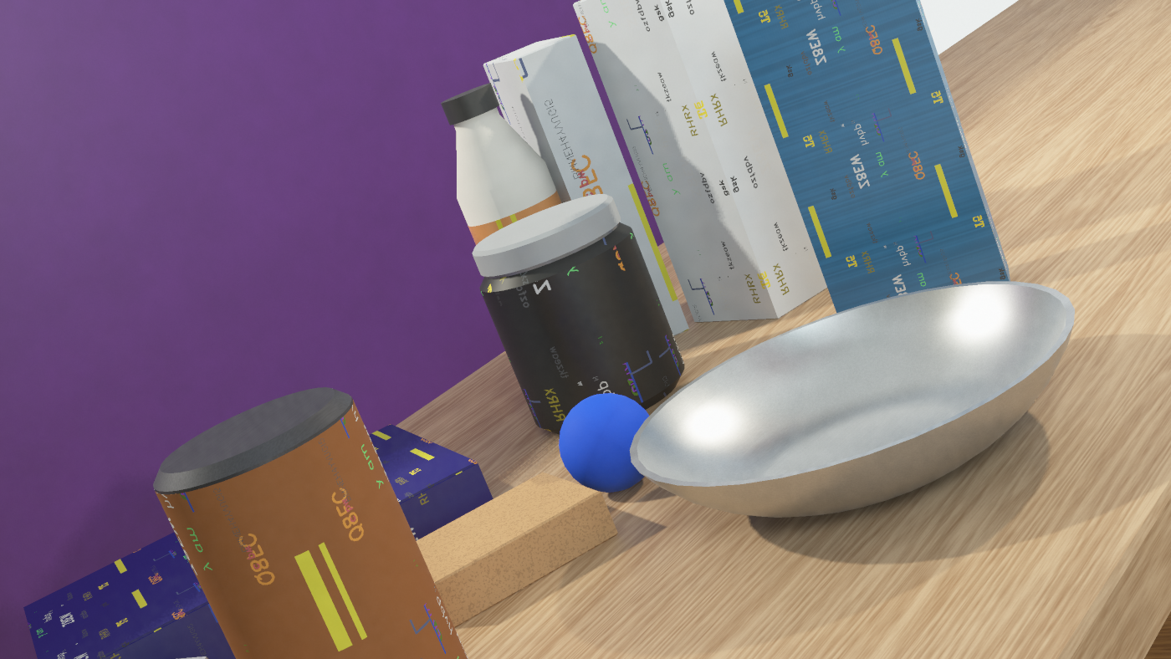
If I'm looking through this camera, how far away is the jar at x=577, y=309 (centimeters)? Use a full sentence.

Relative to the camera, the jar at x=577, y=309 sits at a depth of 74.6 cm.

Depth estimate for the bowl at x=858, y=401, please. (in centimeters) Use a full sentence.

In camera coordinates, the bowl at x=858, y=401 has a depth of 64.2 cm.

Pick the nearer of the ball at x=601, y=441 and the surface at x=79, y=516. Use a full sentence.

Of the two, the ball at x=601, y=441 and the surface at x=79, y=516, the one nearest the camera is the ball at x=601, y=441.

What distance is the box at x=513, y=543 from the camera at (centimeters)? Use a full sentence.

The box at x=513, y=543 appears at a camera distance of 60.2 cm.

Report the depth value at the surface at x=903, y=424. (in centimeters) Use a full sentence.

By my estimate, the surface at x=903, y=424 is 60.6 cm from the camera.

